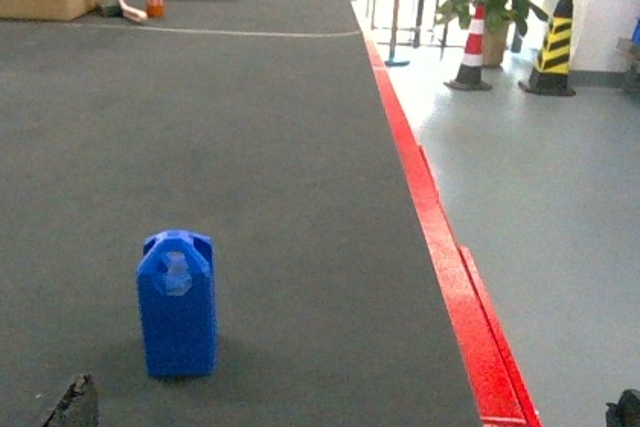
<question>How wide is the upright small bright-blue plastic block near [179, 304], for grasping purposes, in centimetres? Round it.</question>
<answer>For the upright small bright-blue plastic block near [179, 304], the width is 5 centimetres.</answer>
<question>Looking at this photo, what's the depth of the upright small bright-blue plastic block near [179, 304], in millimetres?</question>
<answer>The camera is separated from the upright small bright-blue plastic block near [179, 304] by 372 millimetres.</answer>
